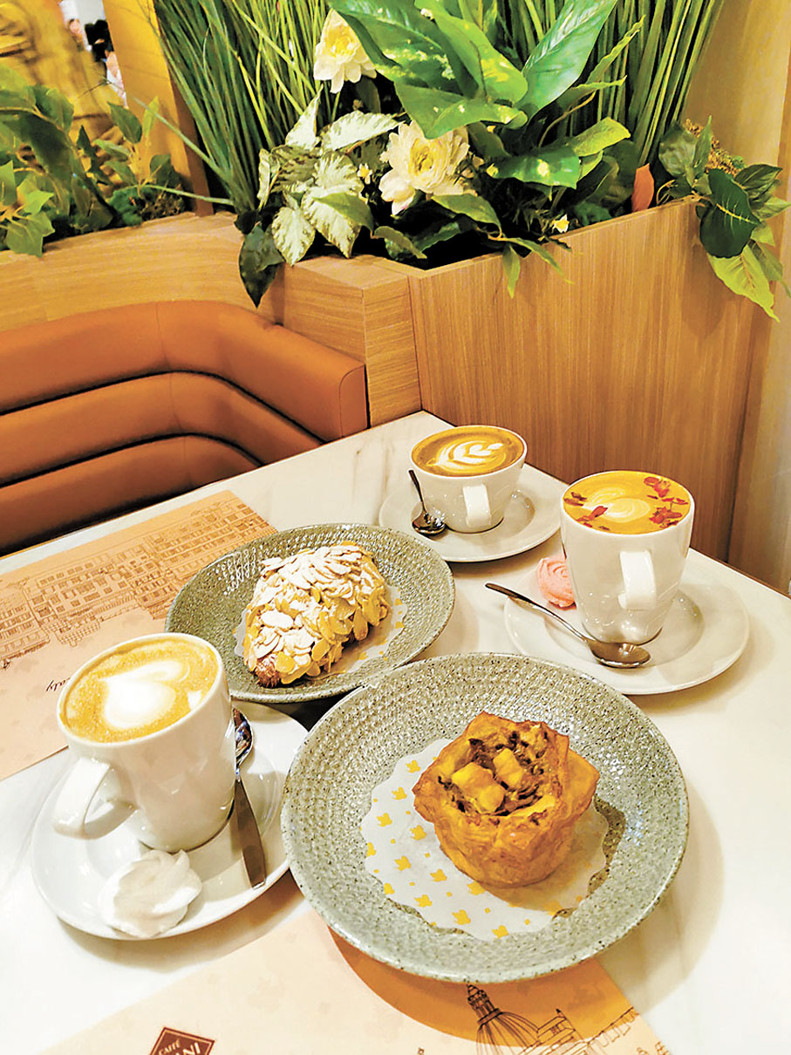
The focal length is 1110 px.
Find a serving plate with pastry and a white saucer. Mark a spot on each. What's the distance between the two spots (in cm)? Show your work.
Serving plate with pastry: at (484, 818), depth ≈ 58.8 cm
White saucer: at (212, 860), depth ≈ 63.7 cm
Offset across the image ≈ 15.7 cm
Depth offset = 63.7 - 58.8 = 4.9 cm
Distance = √(offset across the image² + depth offset²) = √(15.7² + 4.9²) = 16.4 cm
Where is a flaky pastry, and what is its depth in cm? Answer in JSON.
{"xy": [505, 799], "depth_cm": 60.0}
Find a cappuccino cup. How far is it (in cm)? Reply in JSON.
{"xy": [149, 741], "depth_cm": 58.8}
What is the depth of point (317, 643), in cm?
76.6
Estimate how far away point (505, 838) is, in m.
0.571
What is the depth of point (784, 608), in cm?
79.2
